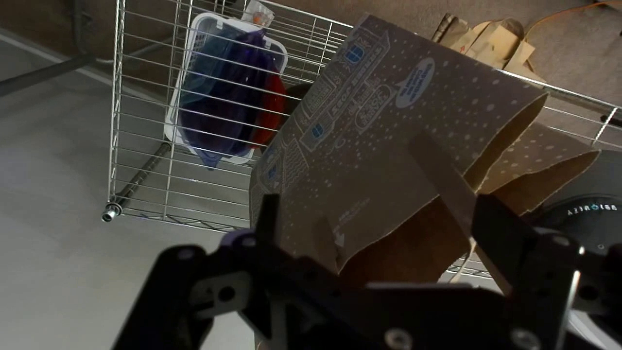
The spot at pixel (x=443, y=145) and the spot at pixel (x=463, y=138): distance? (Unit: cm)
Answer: 1.8 cm
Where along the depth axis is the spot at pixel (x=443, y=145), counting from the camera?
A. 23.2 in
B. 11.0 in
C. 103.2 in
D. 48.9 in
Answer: B. 11.0 in
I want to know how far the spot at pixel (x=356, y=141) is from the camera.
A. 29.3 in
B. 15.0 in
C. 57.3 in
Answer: B. 15.0 in
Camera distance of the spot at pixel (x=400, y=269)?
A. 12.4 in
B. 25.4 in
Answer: A. 12.4 in
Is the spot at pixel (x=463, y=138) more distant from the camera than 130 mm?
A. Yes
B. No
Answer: A. Yes
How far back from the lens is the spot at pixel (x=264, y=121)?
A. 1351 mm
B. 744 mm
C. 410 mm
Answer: B. 744 mm
